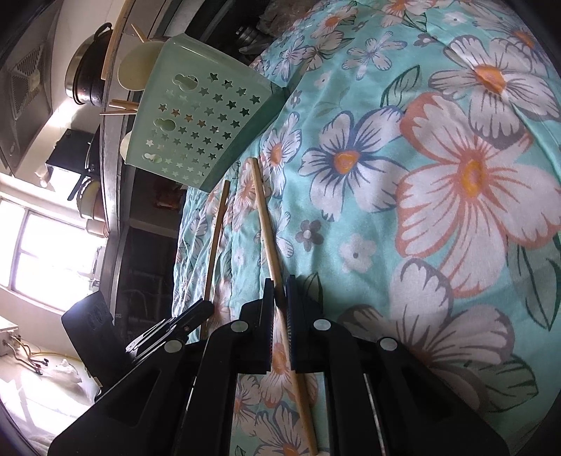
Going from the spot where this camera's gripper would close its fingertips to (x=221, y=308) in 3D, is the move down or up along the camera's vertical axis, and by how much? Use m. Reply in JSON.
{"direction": "down", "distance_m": 0.038}

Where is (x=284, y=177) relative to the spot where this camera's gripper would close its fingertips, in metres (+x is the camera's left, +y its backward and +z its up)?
(-0.003, -0.020, 0.075)

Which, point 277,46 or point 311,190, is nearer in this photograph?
point 311,190

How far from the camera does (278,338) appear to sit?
0.120 metres

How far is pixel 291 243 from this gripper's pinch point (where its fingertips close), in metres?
0.030

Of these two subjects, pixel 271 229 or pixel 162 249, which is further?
pixel 162 249

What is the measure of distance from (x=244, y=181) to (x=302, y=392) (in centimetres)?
19.0

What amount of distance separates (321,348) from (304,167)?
103 mm

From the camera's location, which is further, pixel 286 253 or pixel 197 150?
pixel 197 150

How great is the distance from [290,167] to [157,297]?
63.09 inches

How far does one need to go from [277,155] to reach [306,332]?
13.3 cm

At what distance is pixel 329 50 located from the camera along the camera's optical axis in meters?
0.135

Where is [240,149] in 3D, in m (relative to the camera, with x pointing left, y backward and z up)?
(0.045, -0.242, 0.097)

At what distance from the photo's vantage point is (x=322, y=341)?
73 mm

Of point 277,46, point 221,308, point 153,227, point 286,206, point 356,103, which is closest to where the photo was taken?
point 356,103

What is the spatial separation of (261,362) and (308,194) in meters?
0.092

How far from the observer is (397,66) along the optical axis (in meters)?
0.078

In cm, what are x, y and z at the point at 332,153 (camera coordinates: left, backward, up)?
(-3.0, -11.2, 4.3)

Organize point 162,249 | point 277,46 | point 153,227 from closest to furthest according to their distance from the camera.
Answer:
point 277,46 → point 153,227 → point 162,249

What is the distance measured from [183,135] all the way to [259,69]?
196mm

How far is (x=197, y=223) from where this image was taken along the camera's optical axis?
0.317 metres

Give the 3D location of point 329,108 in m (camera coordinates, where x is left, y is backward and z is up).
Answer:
(-0.033, -0.120, 0.080)

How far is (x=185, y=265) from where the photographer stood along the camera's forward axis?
1.110ft

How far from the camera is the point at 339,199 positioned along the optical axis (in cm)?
10.3

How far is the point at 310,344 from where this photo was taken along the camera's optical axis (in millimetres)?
75

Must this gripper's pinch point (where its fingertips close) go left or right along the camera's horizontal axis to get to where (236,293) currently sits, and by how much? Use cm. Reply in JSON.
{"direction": "left", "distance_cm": 3.7}

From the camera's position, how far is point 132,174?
1.982 ft
